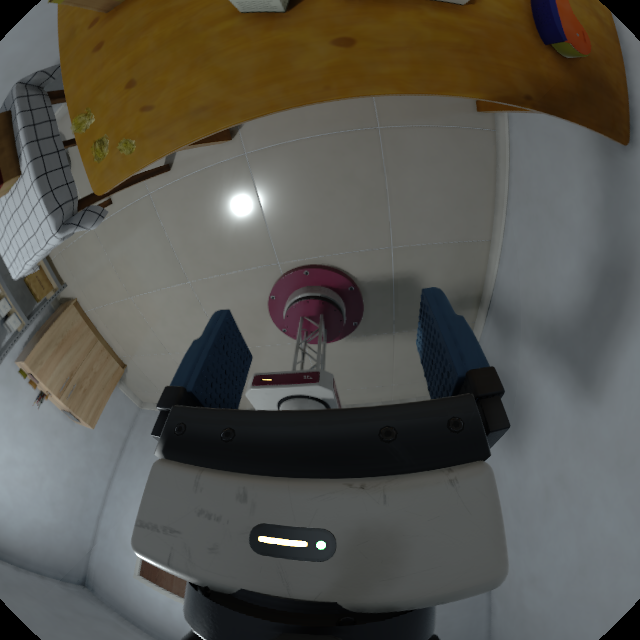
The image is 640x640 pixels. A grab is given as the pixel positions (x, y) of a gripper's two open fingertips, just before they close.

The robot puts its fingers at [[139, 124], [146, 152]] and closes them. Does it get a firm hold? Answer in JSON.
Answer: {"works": false, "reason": "misses"}

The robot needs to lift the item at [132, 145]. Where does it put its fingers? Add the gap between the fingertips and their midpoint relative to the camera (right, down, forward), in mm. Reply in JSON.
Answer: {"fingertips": [[127, 155], [133, 134]], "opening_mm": 46, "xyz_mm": [-372, -342, 318]}

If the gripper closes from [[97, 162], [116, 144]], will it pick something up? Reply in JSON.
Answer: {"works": true}

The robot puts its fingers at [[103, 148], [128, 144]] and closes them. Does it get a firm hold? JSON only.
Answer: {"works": false, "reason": "finger_hits_object"}

